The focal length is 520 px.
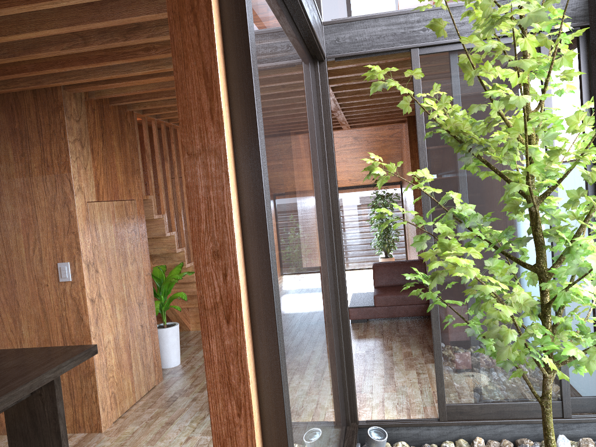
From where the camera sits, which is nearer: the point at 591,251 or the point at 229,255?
the point at 229,255

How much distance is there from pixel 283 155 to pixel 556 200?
124 centimetres

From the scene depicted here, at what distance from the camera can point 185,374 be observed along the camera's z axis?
4.53 meters

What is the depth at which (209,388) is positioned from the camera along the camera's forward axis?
3.76 feet

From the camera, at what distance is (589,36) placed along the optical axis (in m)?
2.93

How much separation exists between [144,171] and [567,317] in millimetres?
5259

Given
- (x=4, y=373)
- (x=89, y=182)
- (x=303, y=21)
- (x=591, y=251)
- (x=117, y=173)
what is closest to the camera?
(x=591, y=251)

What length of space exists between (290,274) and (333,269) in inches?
54.8

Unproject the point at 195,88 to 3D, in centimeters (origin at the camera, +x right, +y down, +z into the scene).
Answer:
(-24, -29, 110)

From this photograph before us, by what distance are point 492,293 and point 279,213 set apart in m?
0.85

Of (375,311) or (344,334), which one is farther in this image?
(375,311)

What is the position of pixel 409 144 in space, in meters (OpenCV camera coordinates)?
(1.26, -1.01, 6.34)

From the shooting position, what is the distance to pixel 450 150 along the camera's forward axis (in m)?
3.07

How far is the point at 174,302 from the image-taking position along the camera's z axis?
18.6ft

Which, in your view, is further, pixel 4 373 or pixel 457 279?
pixel 457 279

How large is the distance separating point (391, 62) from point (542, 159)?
1873 mm

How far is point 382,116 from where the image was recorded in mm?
6114

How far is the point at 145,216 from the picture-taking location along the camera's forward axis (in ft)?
14.9

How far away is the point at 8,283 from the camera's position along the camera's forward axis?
3.50 m

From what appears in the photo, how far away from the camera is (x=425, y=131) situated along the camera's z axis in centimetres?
308

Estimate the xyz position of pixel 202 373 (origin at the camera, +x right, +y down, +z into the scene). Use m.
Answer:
(-0.90, 1.29, 4.51)

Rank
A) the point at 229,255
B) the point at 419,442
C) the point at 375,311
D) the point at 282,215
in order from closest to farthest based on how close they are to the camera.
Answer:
the point at 229,255
the point at 282,215
the point at 419,442
the point at 375,311

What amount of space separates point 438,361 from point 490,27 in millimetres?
2171
